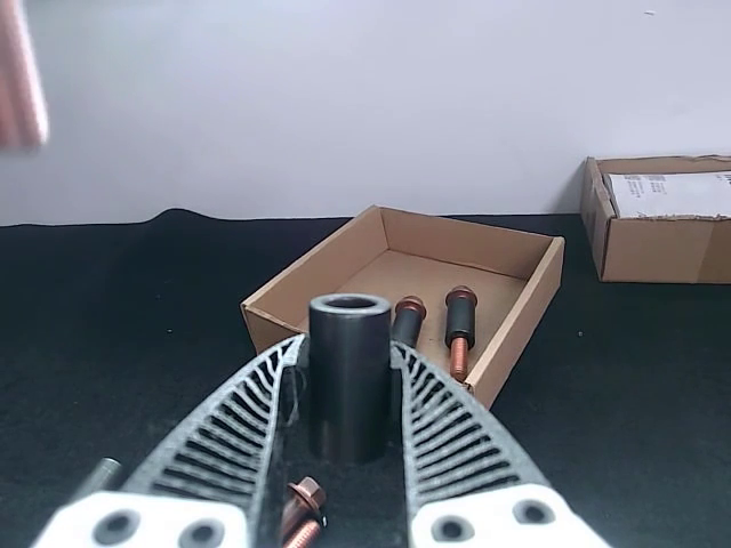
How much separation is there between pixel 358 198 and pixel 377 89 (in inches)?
4.11

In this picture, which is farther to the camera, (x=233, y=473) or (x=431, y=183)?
(x=431, y=183)

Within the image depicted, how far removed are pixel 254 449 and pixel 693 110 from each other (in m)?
0.446

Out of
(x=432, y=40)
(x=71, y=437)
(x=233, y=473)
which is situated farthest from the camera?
(x=432, y=40)

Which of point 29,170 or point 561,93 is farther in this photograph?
point 29,170

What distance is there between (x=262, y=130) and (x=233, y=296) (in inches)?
6.36

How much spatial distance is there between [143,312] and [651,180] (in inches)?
16.62

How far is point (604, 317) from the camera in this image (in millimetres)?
333

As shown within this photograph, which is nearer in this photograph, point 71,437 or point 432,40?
point 71,437

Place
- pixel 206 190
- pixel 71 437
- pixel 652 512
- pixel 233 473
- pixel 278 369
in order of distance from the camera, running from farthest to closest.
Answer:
1. pixel 206 190
2. pixel 71 437
3. pixel 652 512
4. pixel 278 369
5. pixel 233 473

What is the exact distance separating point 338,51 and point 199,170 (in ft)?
0.612

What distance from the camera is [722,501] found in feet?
0.736

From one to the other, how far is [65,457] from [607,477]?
0.979 ft

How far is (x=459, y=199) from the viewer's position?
1.578 feet

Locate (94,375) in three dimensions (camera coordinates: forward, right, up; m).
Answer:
(0.370, -0.190, -0.076)

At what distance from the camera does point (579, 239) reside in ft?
1.371

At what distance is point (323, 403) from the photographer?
11.9 cm

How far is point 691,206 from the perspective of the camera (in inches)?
14.55

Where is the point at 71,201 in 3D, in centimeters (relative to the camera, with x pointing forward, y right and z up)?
(57.2, -31.9, 7.3)

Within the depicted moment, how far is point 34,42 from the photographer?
1.565 ft

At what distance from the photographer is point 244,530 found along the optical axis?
72mm

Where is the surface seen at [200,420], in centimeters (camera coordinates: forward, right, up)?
(9.7, -3.0, -2.8)

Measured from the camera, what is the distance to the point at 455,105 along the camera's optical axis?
437mm
